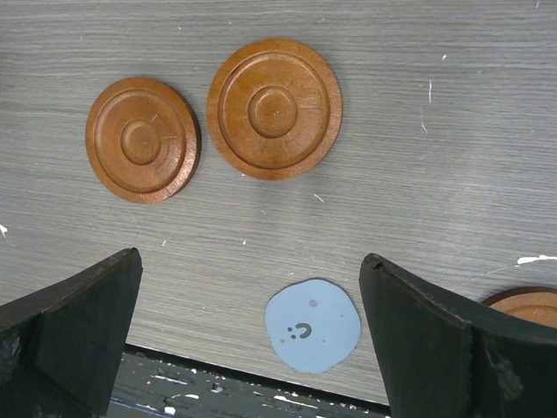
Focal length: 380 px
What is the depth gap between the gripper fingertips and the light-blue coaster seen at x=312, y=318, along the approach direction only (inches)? About 2.3 in.
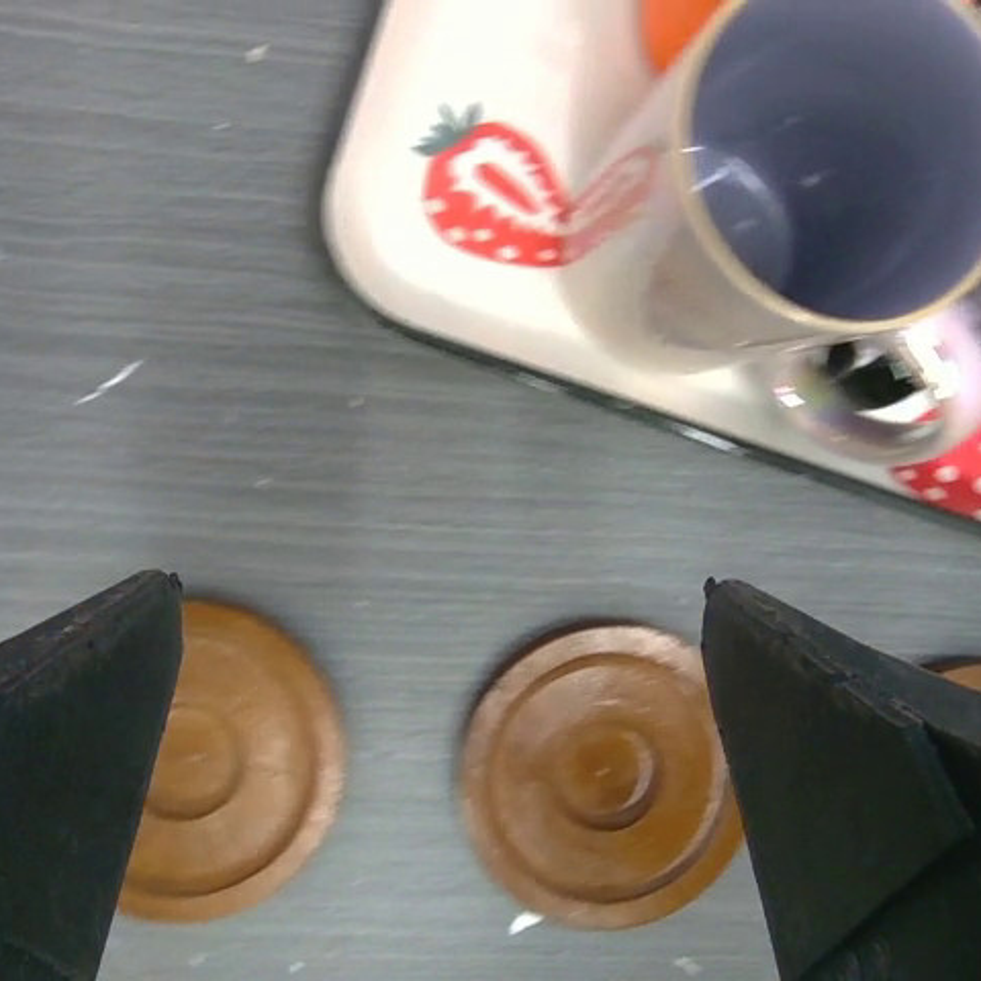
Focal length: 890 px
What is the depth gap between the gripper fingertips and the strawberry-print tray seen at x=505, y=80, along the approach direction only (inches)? About 8.9 in.
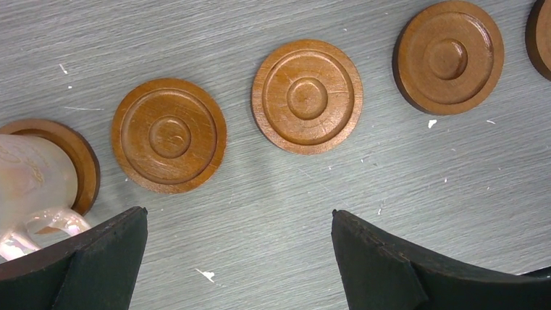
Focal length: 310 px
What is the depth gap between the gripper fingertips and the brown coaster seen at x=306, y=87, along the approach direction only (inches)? About 7.1 in.
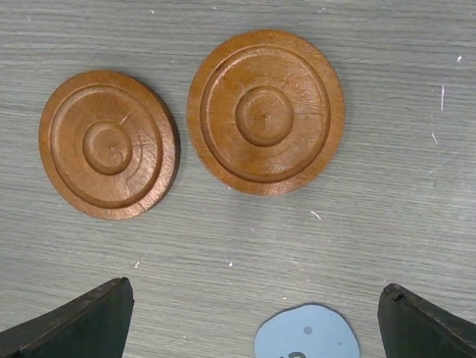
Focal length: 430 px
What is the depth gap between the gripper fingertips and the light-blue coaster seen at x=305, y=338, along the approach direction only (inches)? About 2.9 in.
